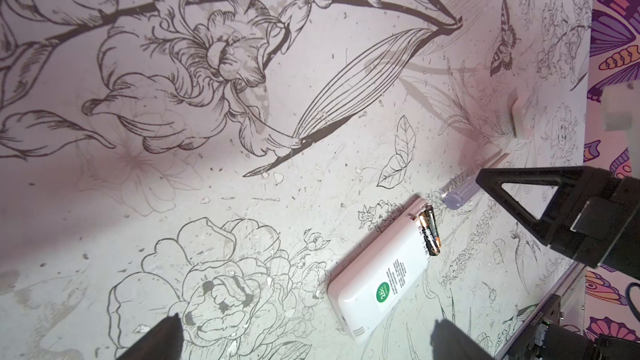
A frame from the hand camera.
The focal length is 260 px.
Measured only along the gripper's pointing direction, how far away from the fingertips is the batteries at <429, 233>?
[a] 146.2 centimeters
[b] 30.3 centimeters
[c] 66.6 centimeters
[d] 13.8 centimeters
d
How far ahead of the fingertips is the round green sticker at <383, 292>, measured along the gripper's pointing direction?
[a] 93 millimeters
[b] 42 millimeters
a
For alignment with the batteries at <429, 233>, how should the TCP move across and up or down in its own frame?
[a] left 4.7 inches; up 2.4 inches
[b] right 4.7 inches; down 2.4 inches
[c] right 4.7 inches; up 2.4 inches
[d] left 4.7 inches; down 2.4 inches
b
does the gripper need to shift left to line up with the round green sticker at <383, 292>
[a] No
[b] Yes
a
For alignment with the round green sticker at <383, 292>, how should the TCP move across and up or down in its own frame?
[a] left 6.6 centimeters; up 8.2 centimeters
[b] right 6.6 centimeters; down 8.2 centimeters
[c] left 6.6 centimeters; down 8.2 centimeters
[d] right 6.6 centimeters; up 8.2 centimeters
b
